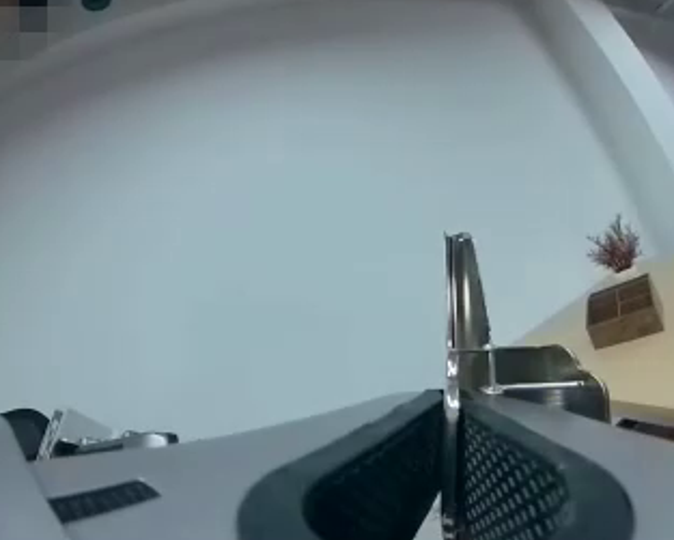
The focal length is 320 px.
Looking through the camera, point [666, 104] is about 1.111 m away.
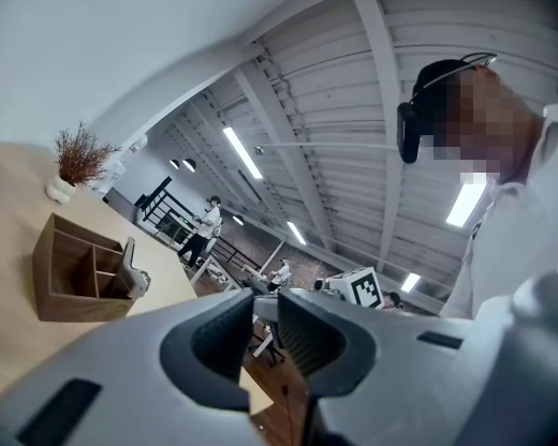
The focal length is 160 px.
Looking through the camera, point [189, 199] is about 4.156 m away.
